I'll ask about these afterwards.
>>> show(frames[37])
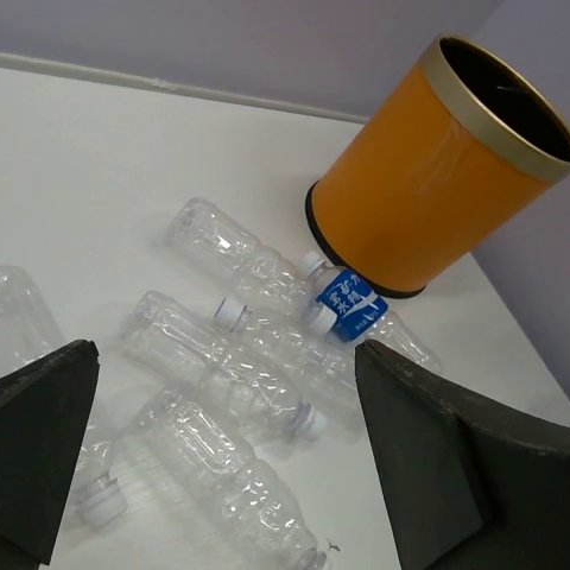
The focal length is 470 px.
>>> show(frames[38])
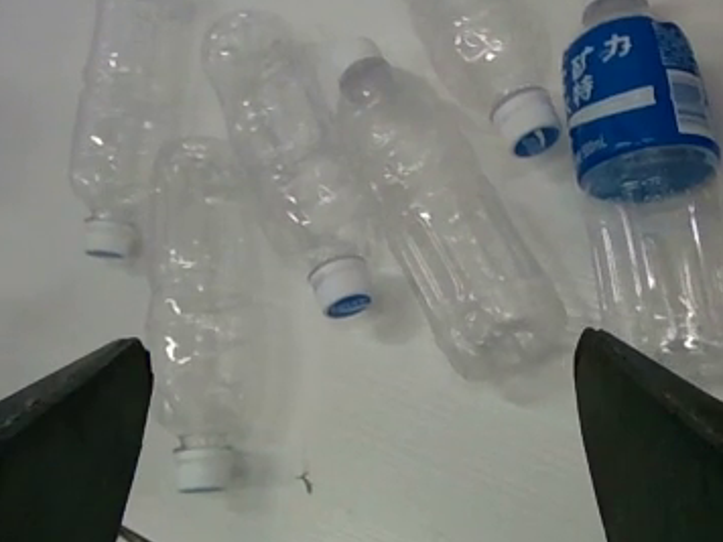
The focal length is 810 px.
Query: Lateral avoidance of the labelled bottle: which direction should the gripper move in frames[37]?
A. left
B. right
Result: B.
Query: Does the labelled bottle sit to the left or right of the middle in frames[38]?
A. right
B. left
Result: A.
